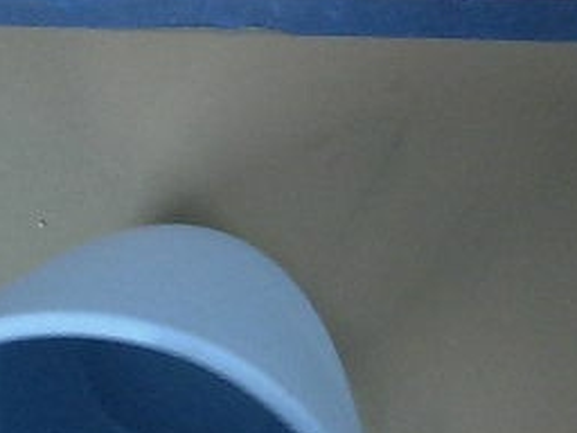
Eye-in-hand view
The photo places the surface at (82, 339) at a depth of 23.1 cm.
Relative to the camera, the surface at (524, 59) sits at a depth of 22.5 cm.
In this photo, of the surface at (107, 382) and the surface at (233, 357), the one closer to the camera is the surface at (233, 357).
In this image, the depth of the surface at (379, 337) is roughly 23.6 cm.
